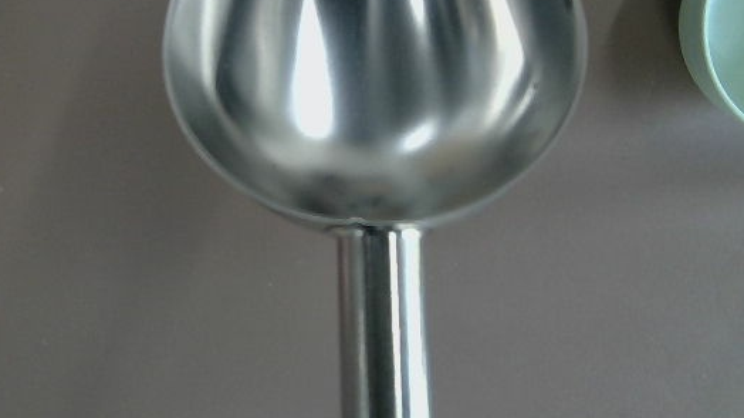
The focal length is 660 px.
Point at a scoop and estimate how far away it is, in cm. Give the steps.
Pixel: (375, 40)
Edges: (183, 126), (561, 126)
Size in the image = 561 − 183 = 378 px
True size ≈ 8.7 cm
Distance = focal length × true size ÷ size in the image = 660 × 8.7 ÷ 378 = 15.2 cm
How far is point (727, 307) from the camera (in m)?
0.413
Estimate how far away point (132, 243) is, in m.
0.375
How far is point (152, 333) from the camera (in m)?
0.383
